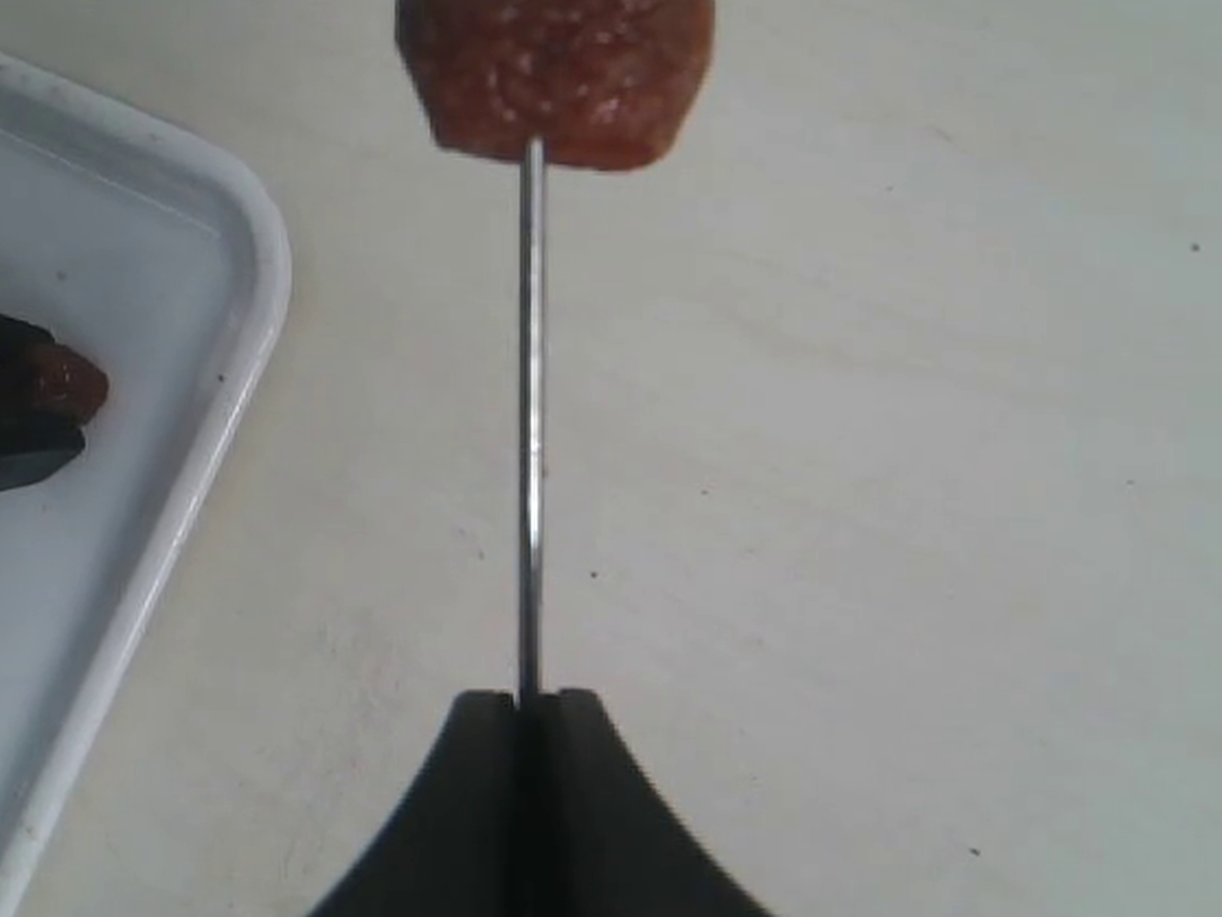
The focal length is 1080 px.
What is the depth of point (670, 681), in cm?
19.3
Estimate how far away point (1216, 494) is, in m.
0.169
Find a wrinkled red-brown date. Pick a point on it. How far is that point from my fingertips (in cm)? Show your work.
Where the fingertips would meet: at (531, 773), depth ≈ 12.0 cm
Wrinkled red-brown date: at (591, 69), depth ≈ 9.8 cm
Ahead = object depth − fingertip depth = 9.8 − 12.0 = -2.2 cm
Right of the fingertips ≈ 0.5 cm
Down from the fingertips ≈ -7.0 cm
Distance = √(ahead² + right² + down²) = √((-2.2)² + 0.5² + (-7.0)²) = 7.4 cm
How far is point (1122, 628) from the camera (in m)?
0.172
